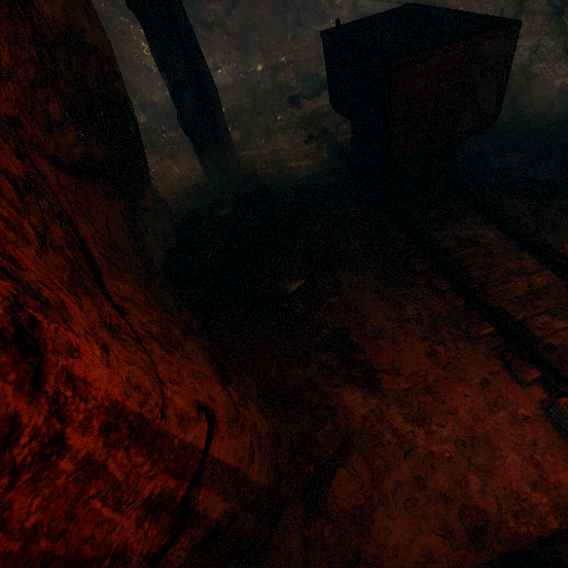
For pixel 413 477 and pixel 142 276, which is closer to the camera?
pixel 413 477

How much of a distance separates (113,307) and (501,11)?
6.68m

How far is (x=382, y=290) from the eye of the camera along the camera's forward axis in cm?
281

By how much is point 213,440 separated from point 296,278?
173cm

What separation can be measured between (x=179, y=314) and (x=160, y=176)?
375 cm

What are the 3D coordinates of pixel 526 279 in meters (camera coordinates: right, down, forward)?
(1.91, -0.04, 2.49)

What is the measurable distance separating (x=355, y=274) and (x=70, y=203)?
2161 millimetres

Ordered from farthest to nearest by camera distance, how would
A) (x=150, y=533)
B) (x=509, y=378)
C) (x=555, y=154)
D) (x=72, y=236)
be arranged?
(x=555, y=154)
(x=509, y=378)
(x=72, y=236)
(x=150, y=533)

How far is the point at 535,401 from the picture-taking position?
1.96 m

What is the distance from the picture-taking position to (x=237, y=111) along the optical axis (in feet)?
21.0

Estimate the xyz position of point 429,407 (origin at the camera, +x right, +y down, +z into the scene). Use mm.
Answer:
(919, 772, 2046)

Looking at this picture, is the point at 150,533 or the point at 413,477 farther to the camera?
the point at 413,477

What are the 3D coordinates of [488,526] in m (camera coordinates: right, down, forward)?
(1.06, 1.24, 1.69)

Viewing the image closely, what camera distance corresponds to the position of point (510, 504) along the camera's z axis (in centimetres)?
170

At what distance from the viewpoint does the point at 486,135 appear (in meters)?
3.97

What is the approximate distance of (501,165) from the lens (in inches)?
134

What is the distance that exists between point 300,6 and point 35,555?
1004 cm

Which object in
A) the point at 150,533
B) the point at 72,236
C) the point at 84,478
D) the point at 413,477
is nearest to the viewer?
the point at 84,478

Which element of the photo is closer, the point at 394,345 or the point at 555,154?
the point at 394,345

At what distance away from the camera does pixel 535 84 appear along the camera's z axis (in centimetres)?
469

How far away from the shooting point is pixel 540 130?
3846 millimetres

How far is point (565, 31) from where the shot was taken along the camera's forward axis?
4.13 meters

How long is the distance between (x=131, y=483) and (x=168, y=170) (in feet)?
17.3
